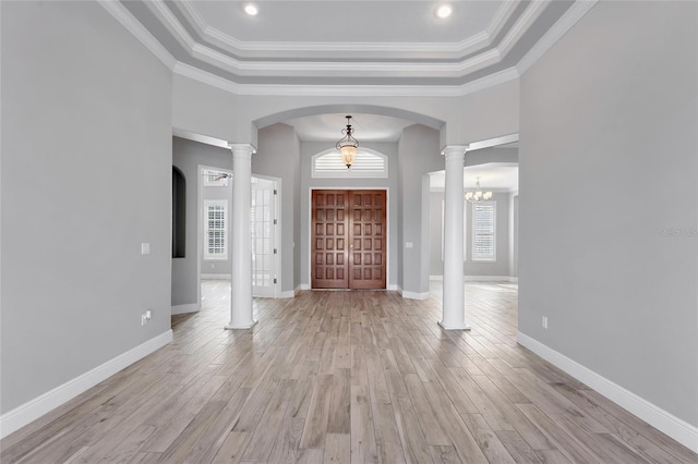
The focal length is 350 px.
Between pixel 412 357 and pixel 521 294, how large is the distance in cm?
157

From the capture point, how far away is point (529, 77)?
3885 millimetres

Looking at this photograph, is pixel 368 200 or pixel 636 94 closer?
pixel 636 94

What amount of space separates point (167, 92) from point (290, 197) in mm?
3299

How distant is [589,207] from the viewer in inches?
115

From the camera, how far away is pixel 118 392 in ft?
8.96

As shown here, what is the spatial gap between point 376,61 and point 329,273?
16.5 feet

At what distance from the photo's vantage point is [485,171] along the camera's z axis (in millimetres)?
8602

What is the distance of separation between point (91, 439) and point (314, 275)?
6058 millimetres

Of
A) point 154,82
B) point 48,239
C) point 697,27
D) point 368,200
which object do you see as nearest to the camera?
point 697,27

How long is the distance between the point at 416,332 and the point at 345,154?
330 cm

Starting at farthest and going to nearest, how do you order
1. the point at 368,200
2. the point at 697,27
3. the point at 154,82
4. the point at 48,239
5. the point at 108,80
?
the point at 368,200
the point at 154,82
the point at 108,80
the point at 48,239
the point at 697,27

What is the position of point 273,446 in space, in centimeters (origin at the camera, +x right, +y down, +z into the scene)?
(-44, 125, 204)

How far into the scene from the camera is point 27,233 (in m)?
2.28

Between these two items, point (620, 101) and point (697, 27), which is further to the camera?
point (620, 101)

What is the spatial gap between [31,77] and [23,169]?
614 mm

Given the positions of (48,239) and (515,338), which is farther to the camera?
(515,338)

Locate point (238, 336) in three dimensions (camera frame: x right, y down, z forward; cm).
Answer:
(-138, 130, 435)

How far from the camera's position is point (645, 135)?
2.37 metres

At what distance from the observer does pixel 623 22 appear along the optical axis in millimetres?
2557

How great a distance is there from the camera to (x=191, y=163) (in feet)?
18.7

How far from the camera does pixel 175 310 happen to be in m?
5.60

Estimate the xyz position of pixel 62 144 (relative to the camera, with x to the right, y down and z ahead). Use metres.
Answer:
(-2.10, -0.64, 2.56)
